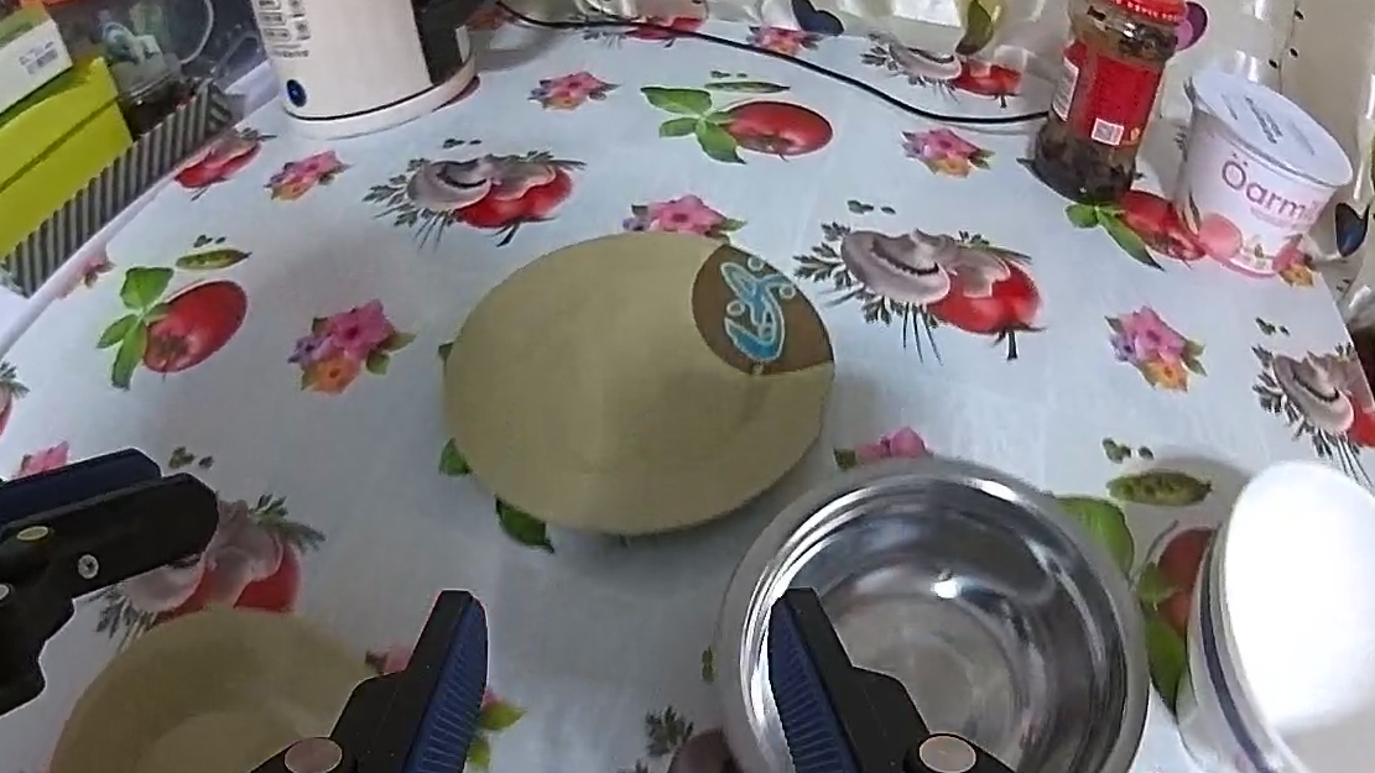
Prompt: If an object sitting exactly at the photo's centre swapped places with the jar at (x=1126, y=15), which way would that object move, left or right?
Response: right

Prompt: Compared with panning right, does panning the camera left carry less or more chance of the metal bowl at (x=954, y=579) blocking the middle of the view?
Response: less

